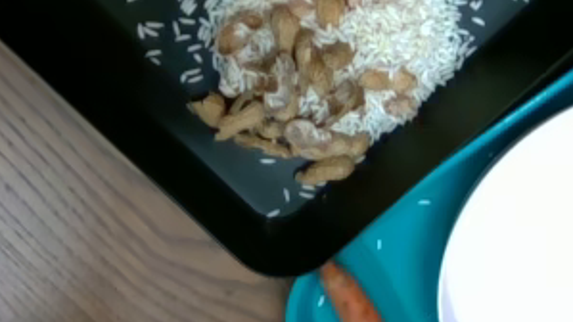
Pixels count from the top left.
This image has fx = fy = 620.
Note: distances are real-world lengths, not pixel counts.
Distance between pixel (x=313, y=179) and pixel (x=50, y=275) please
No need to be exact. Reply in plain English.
As the crow flies, pixel (x=313, y=179) to pixel (x=50, y=275) is 14 cm.
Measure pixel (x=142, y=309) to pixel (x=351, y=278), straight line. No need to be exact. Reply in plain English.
As the crow flies, pixel (x=142, y=309) to pixel (x=351, y=278) is 10 cm.
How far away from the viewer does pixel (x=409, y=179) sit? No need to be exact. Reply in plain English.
Pixel (x=409, y=179) is at a depth of 27 cm.
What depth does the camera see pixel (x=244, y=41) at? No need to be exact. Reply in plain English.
The distance between the camera and pixel (x=244, y=41) comes out to 26 cm.
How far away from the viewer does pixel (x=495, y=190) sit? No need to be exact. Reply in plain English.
Pixel (x=495, y=190) is at a depth of 29 cm.
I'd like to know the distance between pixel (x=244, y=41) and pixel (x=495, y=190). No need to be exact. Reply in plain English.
Measured point to point, pixel (x=244, y=41) and pixel (x=495, y=190) are 13 cm apart.
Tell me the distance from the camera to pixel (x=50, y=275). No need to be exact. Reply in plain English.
The distance from the camera to pixel (x=50, y=275) is 30 cm.
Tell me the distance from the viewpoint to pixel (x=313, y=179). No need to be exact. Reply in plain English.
Pixel (x=313, y=179) lies at roughly 28 cm from the camera.
